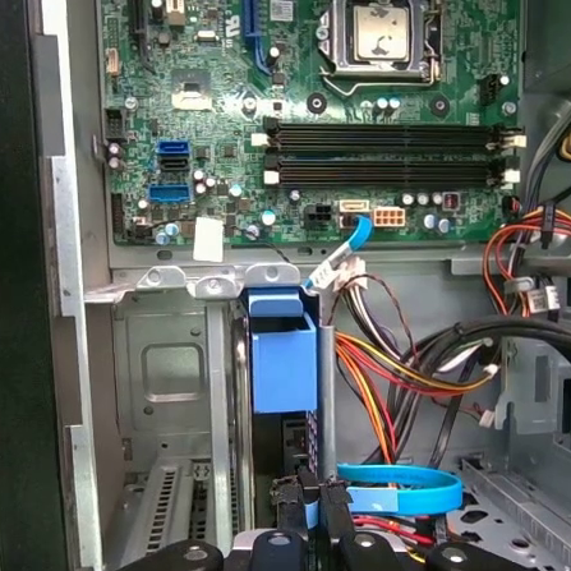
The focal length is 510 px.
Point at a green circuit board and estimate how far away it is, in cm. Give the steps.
Position in the image: (182, 77)
Edges: (105, 122), (517, 122)
Size in pixels = 517 − 105 = 412 px
Physical size ≈ 24.5 cm
Depth = focal length × physical size ÷ size in pixels = 510 × 24.5 ÷ 412 = 30.3 cm
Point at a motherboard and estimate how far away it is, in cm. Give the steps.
Position in the image: (281, 120)
Edges: (103, 123), (517, 119)
Size in pixels = √((517 − 103)² + (123 − 119)²) = 414 px
Physical size ≈ 24.6 cm
Depth = focal length × physical size ÷ size in pixels = 510 × 24.6 ÷ 414 = 30.3 cm
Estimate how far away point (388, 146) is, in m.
0.296
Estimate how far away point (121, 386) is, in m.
0.309
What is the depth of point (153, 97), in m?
0.283
